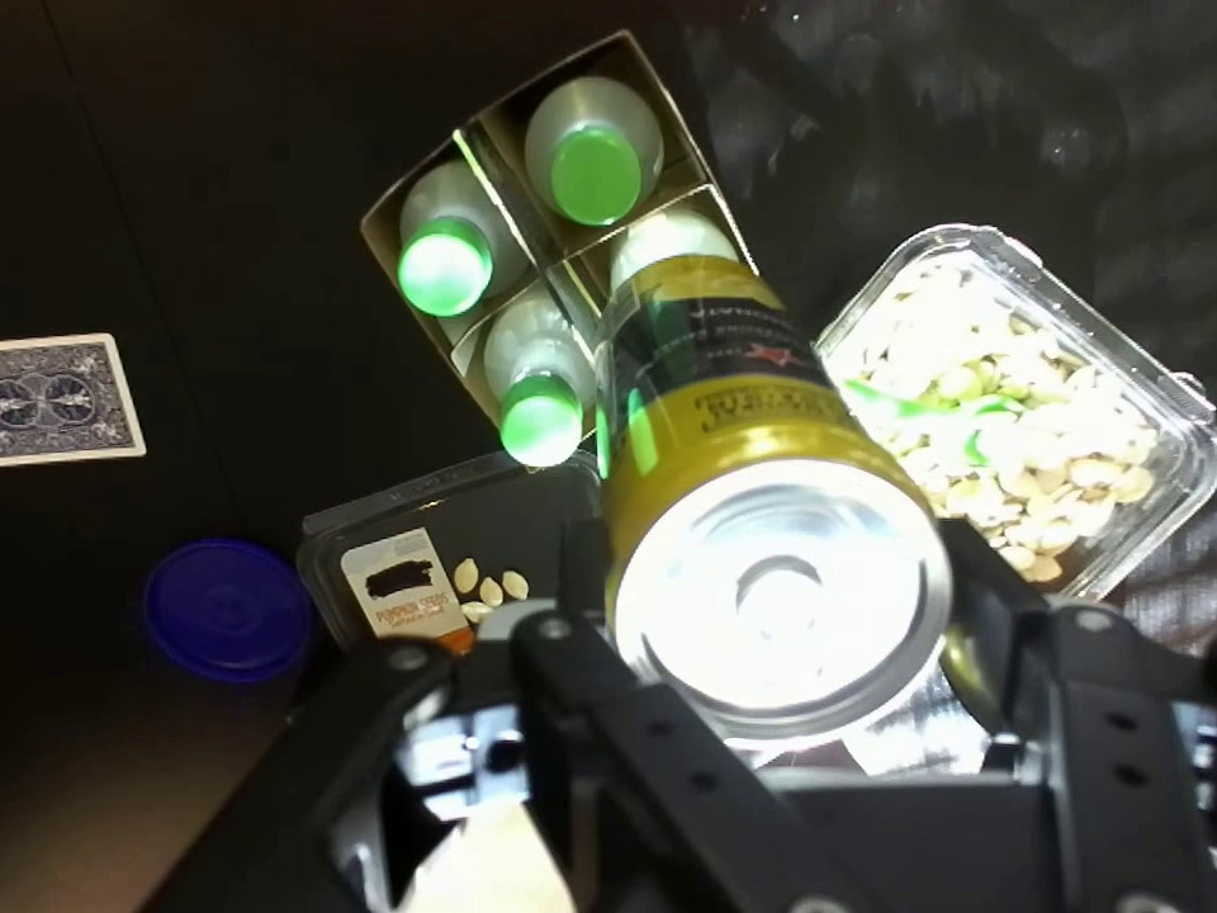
[request] In the camera view, does sliding the playing card at <39, 397> away from the blue lid at <225, 597> mean moving it left or right?
[reply] Left.
[request] If the camera's view of one object were obstructed by the other after lining them up, which would be doing the obstructing, the can at <777, 585> or the blue lid at <225, 597>?
[reply] The can.
[request] When handing tools across in bottom-to-top image order, which of the playing card at <39, 397> or the can at <777, 585> passes over first?
[reply] The can.
[request] If a text caption were centered exactly between the can at <777, 585> and the playing card at <39, 397>, on which side of the caption would the can at <777, 585> be: left or right?
[reply] Right.
[request] Is it true that the blue lid at <225, 597> is closer to the camera than the can at <777, 585>?
[reply] No.
[request] To crop the playing card at <39, 397> out of the photo while keeping the can at <777, 585>, which edge should you trim from: bottom or top?
[reply] Top.
